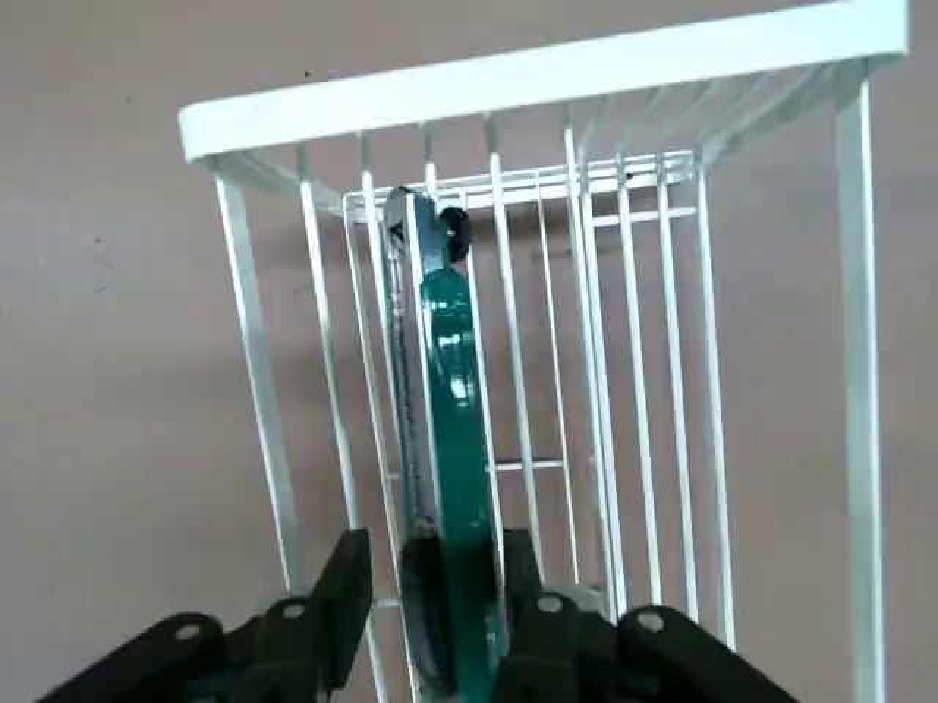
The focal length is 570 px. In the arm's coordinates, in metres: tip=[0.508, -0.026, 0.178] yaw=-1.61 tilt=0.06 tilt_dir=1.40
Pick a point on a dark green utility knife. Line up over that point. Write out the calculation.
Dark green utility knife: pixel (447, 380)
Going straight down, the gripper lands at: (439, 552)
Gap right in the picture ≈ 0.003 m
Gap up in the picture ≈ 0.048 m
Picture right, in the arm's axes = (cos(yaw), sin(yaw)) = (cos(-1.61), sin(-1.61)) = (-0.039, -0.999)
Picture up, in the arm's axes = (-sin(yaw), cos(yaw)) = (0.999, -0.039)
Move = gap right × picture right + gap up × picture up = 0.003 × (-0.039, -0.999) + 0.048 × (0.999, -0.039) = (0.048, -0.005) m
New position = tip + move = (0.508, -0.026) + (0.048, -0.005) = (0.556, -0.031) m
Length of the move = √(0.048² + (-0.005)²) = 0.048 m
Lined up to begin with (within 0.02 m)? 0.048 ≥ 0.02, so no
